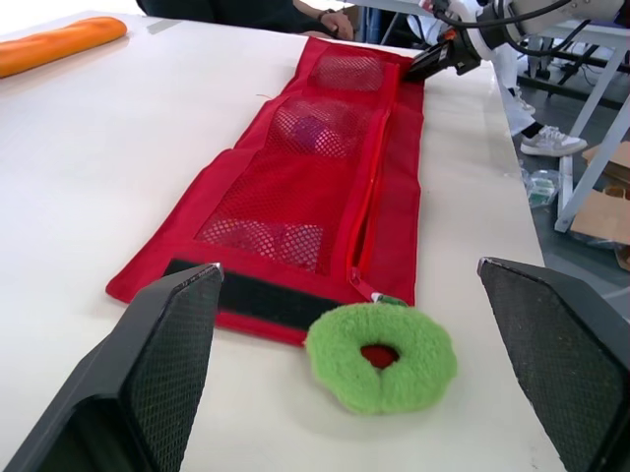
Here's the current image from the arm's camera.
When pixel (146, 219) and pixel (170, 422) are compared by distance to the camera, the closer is pixel (170, 422).
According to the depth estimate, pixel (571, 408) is 68 millimeters from the camera.
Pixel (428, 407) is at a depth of 194 millimeters.
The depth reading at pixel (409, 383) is 183 millimeters.
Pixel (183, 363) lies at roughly 75 millimeters from the camera.
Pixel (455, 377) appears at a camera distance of 208 millimeters.
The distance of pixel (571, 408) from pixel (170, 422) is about 71 millimeters.
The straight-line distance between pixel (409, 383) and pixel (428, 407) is 23 millimeters.
